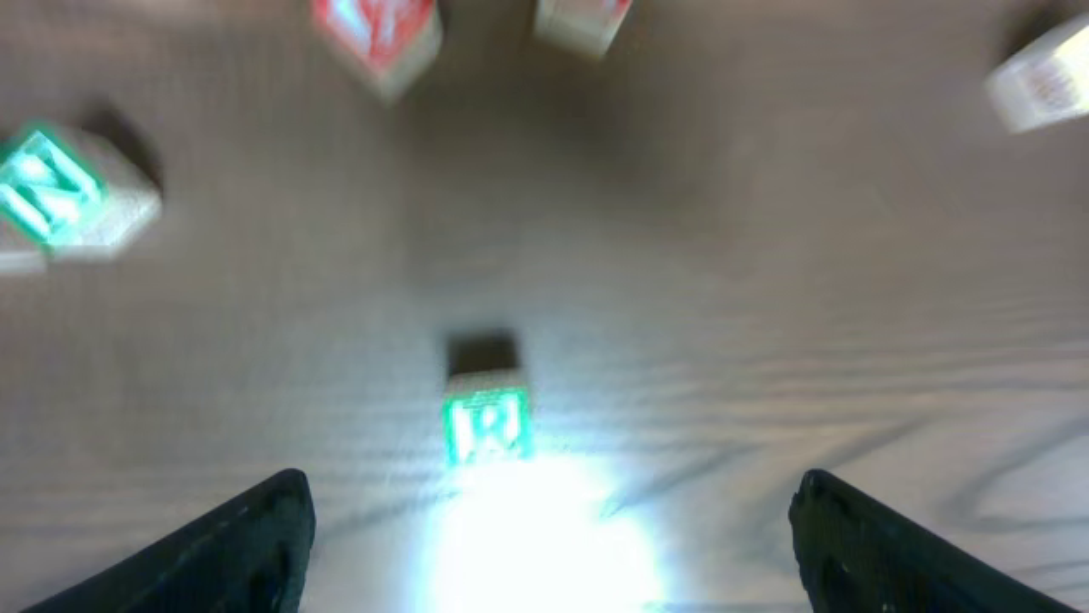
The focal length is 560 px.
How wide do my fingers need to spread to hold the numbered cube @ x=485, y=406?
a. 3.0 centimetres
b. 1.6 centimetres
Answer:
a
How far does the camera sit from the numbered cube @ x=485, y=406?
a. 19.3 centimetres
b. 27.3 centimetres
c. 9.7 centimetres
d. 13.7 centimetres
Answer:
a
